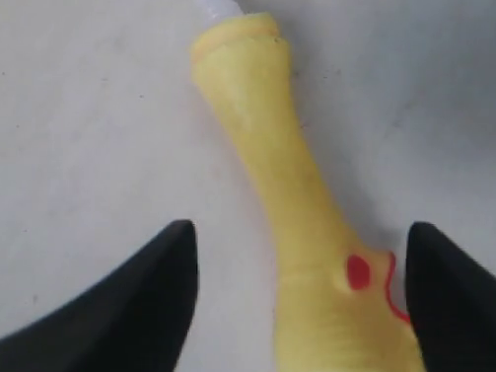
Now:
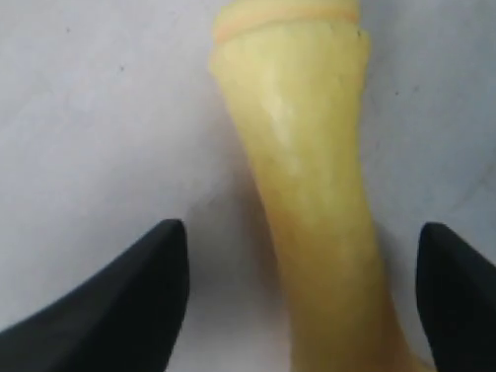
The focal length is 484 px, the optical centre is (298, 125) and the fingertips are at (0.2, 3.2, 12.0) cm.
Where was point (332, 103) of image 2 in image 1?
[266, 83]
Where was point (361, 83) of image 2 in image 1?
[287, 71]
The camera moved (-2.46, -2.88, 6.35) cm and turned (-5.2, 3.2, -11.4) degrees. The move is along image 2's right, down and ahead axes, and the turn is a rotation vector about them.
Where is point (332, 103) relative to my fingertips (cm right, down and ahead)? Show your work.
In image 1: (266, 83)
Lens distortion: small
With the camera's turn undone = (266, 83) rotated by (5.2, -3.2, 11.4) degrees = (252, 30)
Shift in x = 252 − 332 = -80 px
Pixels from centre = 252 − 298 = -46 px
Depth = (focal length × move right − pixels from centre × move ahead) ÷ shift = (484 × (-2.46) − (-46) × 6.35) ÷ (-80) = (-1190.64 − (-292.1)) ÷ (-80) = -898.54 ÷ (-80) = 11.2 cm
Right of the camera = (x − centre x) × depth ÷ focal length = (332 − 298) × 11.2 ÷ 484 = 0.8 cm
Down from the camera = (y − centre y) × depth ÷ focal length = (103 − 125) × 11.2 ÷ 484 = -0.5 cm
Offset = (right, down, depth) − fingertips = (0.8, -0.5, 11.2) − (0.2, 3.2, 12.0) = (0.6, -3.7, -0.8) cm
If I closed now, would that point be between the fingertips? no
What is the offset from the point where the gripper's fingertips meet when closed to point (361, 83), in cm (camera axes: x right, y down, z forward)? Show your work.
In image 1: (287, 71)
Lens distortion: small
With the camera's turn undone = (287, 71) rotated by (5.2, -3.2, 11.4) degrees = (275, 22)
Shift in x = 275 − 361 = -86 px
Pixels from centre = 275 − 298 = -23 px
Depth = (focal length × move right − pixels from centre × move ahead) ÷ shift = (484 × (-2.46) − (-23) × 6.35) ÷ (-86) = (-1190.64 − (-146.05)) ÷ (-86) = -1044.59 ÷ (-86) = 12.1 cm
Right of the camera = (x − centre x) × depth ÷ focal length = (361 − 298) × 12.1 ÷ 484 = 1.6 cm
Down from the camera = (y − centre y) × depth ÷ focal length = (83 − 125) × 12.1 ÷ 484 = -1.1 cm
Offset = (right, down, depth) − fingertips = (1.6, -1.1, 12.1) − (0.2, 3.2, 12.0) = (1.4, -4.3, 0.1) cm
If I closed now, would that point be between the fingertips? no
